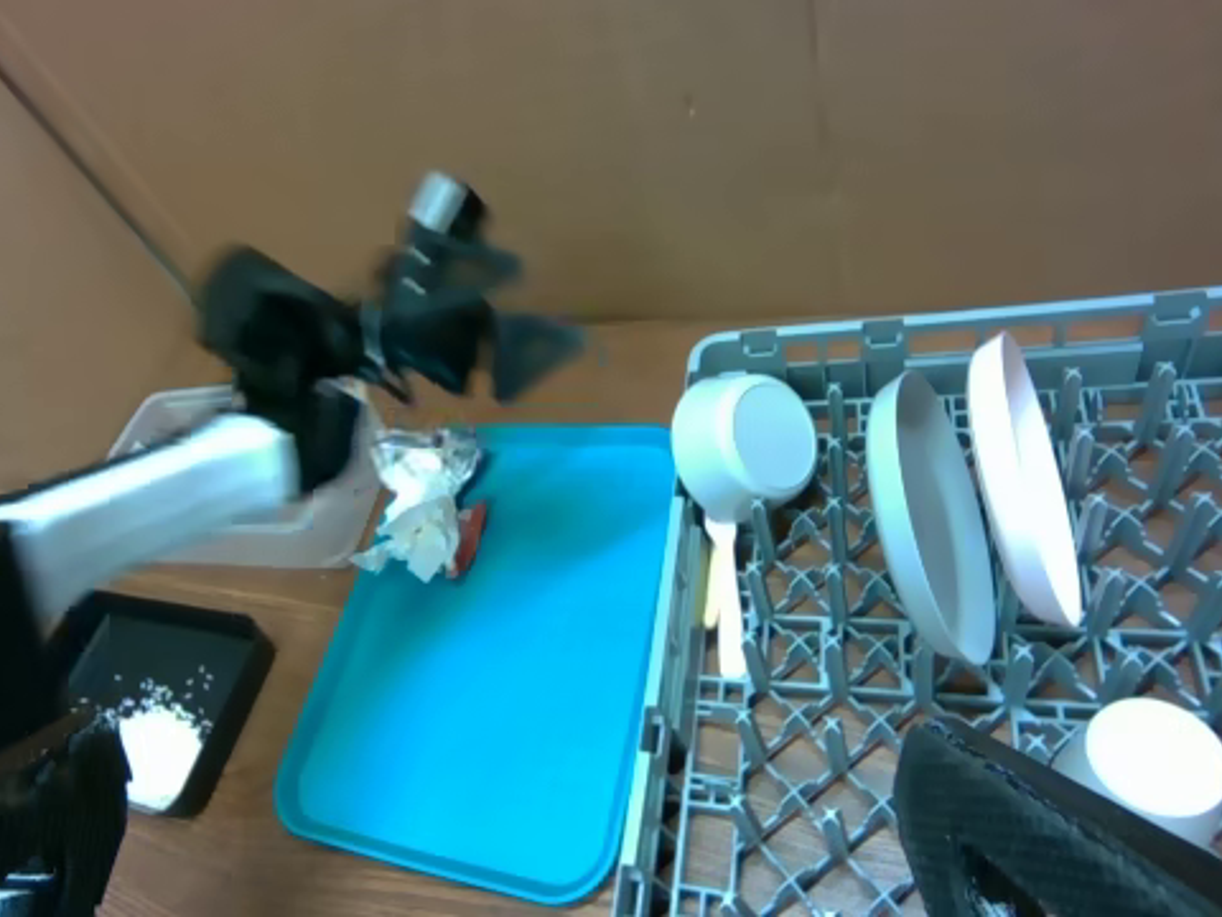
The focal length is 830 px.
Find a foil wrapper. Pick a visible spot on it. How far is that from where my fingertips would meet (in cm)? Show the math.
Where the fingertips would meet: pixel (507, 758), depth: about 9.5 cm
Foil wrapper: pixel (423, 459), depth: about 80.7 cm
Ahead = object depth - fingertip depth = 80.7 - 9.5 = 71.2 cm
Right of the fingertips: about -8.3 cm
Down from the fingertips: about -3.0 cm
Total distance = sqrt(ahead^2 + right^2 + down^2) = sqrt(71.2^2 + (-8.3)^2 + (-3.0)^2) = 71.7 cm
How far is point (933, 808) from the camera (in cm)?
8.8
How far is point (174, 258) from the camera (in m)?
1.12
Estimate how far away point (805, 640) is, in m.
0.60
